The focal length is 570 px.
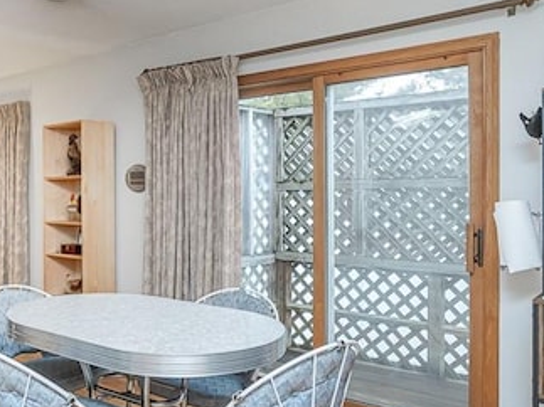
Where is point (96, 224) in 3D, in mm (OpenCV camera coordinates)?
(-1344, 162, 4272)

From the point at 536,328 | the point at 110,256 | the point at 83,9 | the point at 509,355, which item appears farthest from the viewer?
the point at 110,256

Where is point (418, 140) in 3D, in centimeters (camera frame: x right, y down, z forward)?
(76, -33, 317)

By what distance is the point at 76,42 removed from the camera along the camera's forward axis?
165 inches

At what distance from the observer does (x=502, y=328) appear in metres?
2.86

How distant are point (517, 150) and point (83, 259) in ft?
9.80

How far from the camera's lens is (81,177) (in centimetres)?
427

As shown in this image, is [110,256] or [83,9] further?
[110,256]

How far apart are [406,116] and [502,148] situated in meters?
0.53

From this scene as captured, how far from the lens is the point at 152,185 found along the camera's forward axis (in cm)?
399

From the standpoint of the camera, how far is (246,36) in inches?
145

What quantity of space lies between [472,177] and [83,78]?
124 inches

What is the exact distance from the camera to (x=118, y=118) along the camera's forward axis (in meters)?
4.38

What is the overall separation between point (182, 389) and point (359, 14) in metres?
2.19

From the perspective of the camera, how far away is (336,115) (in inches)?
134

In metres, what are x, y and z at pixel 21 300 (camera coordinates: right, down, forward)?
(-1.27, 0.49, 2.76)

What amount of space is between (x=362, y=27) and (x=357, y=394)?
2.05m

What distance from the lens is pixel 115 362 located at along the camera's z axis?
5.74ft

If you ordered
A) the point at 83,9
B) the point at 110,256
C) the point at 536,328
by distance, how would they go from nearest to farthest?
1. the point at 536,328
2. the point at 83,9
3. the point at 110,256

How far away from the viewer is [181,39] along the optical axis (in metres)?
4.00

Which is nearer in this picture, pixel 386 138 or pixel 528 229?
pixel 528 229

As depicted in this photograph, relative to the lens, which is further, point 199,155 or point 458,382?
point 199,155

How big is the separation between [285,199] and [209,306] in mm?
1254
